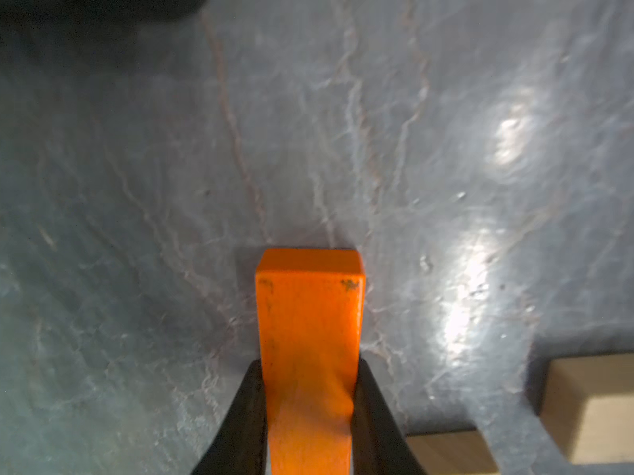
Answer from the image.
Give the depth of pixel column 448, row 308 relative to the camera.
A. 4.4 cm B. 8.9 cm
B. 8.9 cm
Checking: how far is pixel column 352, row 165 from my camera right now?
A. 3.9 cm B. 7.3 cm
B. 7.3 cm
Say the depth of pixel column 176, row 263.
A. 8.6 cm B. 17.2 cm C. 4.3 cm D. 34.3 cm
A. 8.6 cm
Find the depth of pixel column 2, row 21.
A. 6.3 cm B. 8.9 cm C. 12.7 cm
A. 6.3 cm
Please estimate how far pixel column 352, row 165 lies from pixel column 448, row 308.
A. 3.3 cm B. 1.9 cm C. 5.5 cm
C. 5.5 cm
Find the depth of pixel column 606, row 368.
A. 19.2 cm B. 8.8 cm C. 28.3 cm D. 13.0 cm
B. 8.8 cm
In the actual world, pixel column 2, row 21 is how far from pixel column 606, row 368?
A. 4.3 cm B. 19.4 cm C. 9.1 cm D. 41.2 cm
B. 19.4 cm
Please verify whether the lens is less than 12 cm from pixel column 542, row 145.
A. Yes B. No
A. Yes
